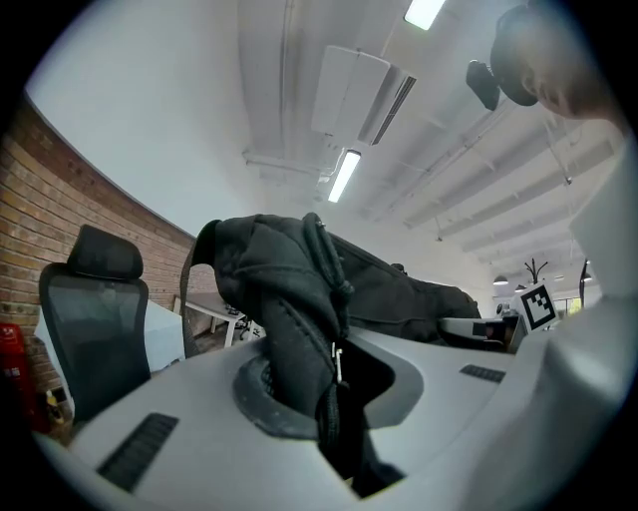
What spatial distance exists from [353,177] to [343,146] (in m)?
1.133

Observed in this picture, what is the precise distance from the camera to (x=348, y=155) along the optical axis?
1.565 m

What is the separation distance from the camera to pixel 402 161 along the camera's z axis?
1934 millimetres

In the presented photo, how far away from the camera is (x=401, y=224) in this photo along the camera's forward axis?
11.657 ft

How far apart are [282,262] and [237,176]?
2211mm

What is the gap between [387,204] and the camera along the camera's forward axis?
2926 mm

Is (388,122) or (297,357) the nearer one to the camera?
(297,357)

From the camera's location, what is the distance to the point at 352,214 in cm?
352.6

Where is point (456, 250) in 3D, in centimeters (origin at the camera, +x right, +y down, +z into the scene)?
(405.0, -13.7, 356.5)

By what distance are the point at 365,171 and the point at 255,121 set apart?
5.903 ft

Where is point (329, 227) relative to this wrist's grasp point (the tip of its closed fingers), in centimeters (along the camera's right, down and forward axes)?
(23.5, -70.3, 338.9)

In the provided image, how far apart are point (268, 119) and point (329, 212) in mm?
2337

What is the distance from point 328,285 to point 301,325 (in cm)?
2.9

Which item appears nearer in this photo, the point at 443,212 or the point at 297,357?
the point at 297,357

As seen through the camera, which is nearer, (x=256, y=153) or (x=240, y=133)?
(x=240, y=133)

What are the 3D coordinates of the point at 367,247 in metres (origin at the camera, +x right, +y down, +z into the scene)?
(1.162, -0.184, 3.534)

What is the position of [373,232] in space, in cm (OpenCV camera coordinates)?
(132.2, -55.2, 354.0)

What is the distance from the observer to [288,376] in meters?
0.063

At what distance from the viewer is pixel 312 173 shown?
1857mm

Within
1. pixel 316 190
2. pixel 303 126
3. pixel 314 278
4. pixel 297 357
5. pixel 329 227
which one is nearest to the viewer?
pixel 297 357

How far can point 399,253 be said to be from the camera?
354.5cm

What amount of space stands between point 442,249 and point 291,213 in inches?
163.63

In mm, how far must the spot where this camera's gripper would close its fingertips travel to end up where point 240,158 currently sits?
2252

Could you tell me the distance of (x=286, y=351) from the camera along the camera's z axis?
6.8 cm

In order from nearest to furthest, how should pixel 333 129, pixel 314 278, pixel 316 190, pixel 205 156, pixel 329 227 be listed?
pixel 314 278
pixel 205 156
pixel 333 129
pixel 316 190
pixel 329 227

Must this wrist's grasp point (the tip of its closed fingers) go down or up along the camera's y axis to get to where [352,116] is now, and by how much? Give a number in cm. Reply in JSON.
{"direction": "up", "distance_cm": 129.9}

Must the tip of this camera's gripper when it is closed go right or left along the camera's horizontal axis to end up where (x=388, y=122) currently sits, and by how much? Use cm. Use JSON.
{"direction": "right", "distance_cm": 64.1}
